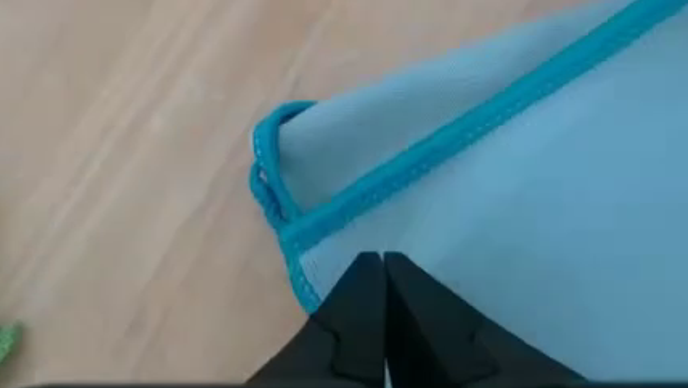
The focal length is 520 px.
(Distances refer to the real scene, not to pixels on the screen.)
Question: Say how far pixel (137, 102) is from pixel (237, 247). A rough figure will do.
Answer: 52 mm

Question: distance from camera to pixel (502, 335)? A rough figure will do.
Answer: 70 mm

Question: Range to pixel (137, 102)? A rough figure will do.
Answer: 149 mm

